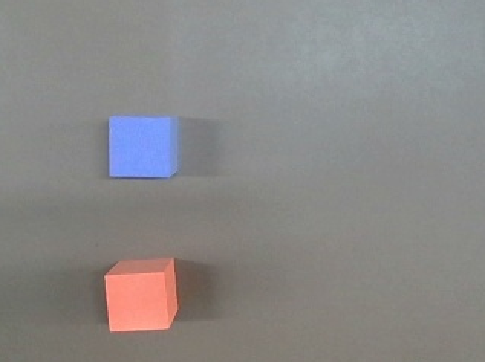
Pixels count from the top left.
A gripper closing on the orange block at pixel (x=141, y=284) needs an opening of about 7.2 centimetres.
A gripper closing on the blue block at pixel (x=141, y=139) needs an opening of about 6.8 centimetres.
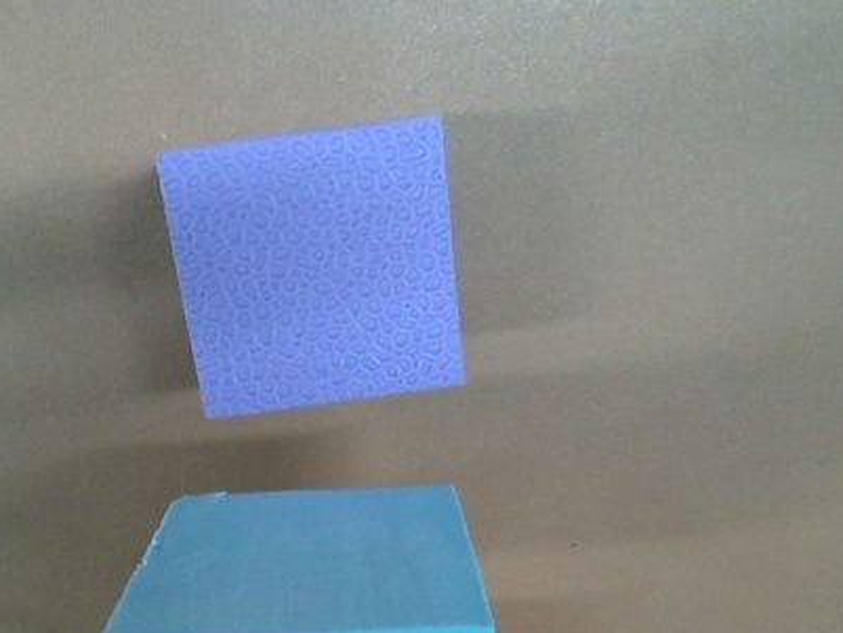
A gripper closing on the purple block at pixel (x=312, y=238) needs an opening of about 5.9 centimetres.
